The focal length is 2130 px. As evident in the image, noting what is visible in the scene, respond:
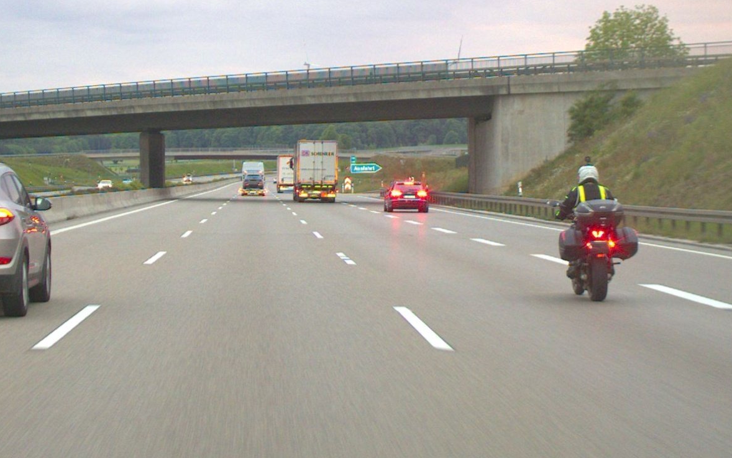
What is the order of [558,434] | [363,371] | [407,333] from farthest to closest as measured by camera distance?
1. [407,333]
2. [363,371]
3. [558,434]

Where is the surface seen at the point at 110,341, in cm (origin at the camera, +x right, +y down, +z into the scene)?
(-241, 106, 1998)

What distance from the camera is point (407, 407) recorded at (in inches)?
577

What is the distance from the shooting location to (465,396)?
1541cm

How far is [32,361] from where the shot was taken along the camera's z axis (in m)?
18.1

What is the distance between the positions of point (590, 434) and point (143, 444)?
277 centimetres

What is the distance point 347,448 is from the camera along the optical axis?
12559 millimetres

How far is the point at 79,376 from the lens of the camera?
1670 centimetres

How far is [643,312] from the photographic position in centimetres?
2517

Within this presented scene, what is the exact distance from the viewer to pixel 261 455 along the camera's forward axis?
1223 centimetres

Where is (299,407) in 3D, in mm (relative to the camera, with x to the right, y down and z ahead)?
(-458, 1218, 14613)

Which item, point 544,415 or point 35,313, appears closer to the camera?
point 544,415

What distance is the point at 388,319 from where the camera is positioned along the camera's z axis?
77.9ft

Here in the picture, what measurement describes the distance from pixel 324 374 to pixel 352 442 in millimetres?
4386

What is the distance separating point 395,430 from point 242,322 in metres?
9.95

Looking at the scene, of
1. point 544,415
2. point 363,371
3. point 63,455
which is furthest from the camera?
point 363,371

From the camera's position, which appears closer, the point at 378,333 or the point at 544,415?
the point at 544,415

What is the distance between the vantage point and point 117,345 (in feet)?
65.4

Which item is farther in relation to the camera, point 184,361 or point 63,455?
point 184,361

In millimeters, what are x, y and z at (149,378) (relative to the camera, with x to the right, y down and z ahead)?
(-1706, 1165, 16733)

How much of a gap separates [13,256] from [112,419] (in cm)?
637

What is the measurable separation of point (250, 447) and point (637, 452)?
2.24 m

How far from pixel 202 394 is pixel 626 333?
7.48 m
